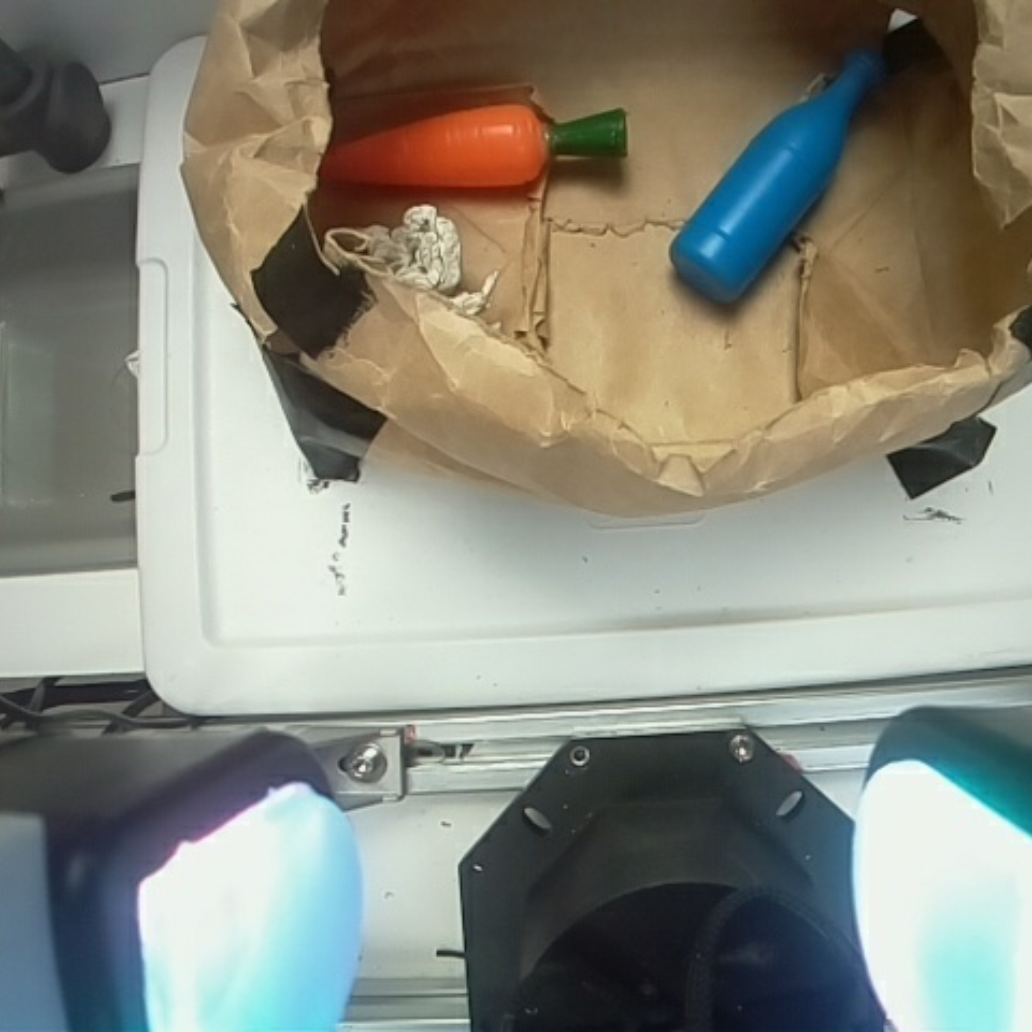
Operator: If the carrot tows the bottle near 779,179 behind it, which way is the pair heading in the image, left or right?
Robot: Left.
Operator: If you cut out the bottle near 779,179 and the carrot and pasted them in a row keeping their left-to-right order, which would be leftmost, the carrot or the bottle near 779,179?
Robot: The carrot.
